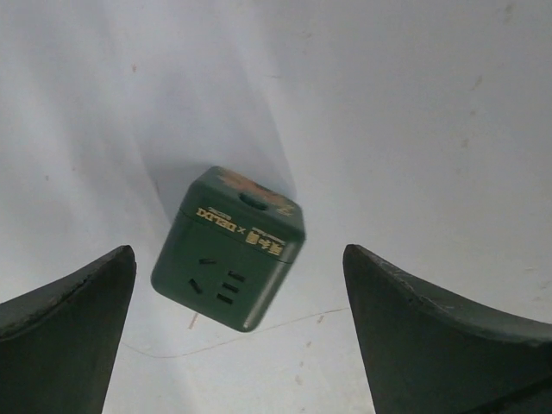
Q1. Estimate the distance between the camera and point (445, 73). Roughly is fine.
A1. 8 inches

Q2. How far back from the lens is point (240, 232)? Roughly is fine.
A2. 6 inches

Q3. How far is point (445, 73) from point (534, 22)? Roughly is fine.
A3. 2 inches

Q4. what's the real distance point (17, 192) to point (366, 107)
Roughly is fine.
A4. 8 inches

Q5. How far into the scene is point (436, 304), counting from the camera? Roughly is fine.
A5. 3 inches

Q6. what depth is point (366, 107) at
Roughly is fine.
A6. 8 inches

Q7. Distance of point (116, 297) from camera < 2.2 inches? Yes or no?
A7. No

